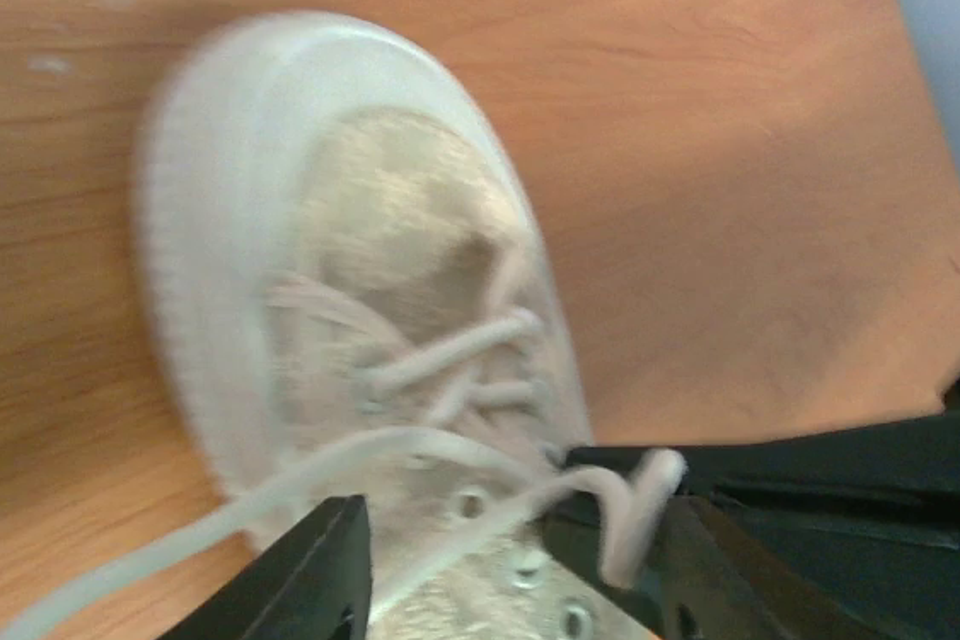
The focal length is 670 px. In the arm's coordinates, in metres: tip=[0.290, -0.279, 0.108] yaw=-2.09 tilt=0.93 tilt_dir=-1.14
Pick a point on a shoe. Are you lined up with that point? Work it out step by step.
Shoe: pixel (360, 326)
Spot straight below the gripper: (380, 524)
Gap right in the picture ≈ -0.004 m
Gap up in the picture ≈ 0.039 m
Picture right, in the arm's axes = (cos(yaw), sin(yaw)) = (cos(-2.09), sin(-2.09)) = (-0.496, -0.868)
Picture up, in the arm's axes = (-sin(yaw), cos(yaw)) = (0.868, -0.496)
Move = gap right * picture right + gap up * picture up = -0.004 * (-0.496, -0.868) + 0.039 * (0.868, -0.496) = (0.036, -0.016) m
Goal = tip + move = (0.290, -0.279) + (0.036, -0.016) = (0.326, -0.295) m
Length of the move = sqrt(0.036^2 + (-0.016)^2) = 0.039 m
Lined up (within 0.02 m)? 0.039 >= 0.02, so no
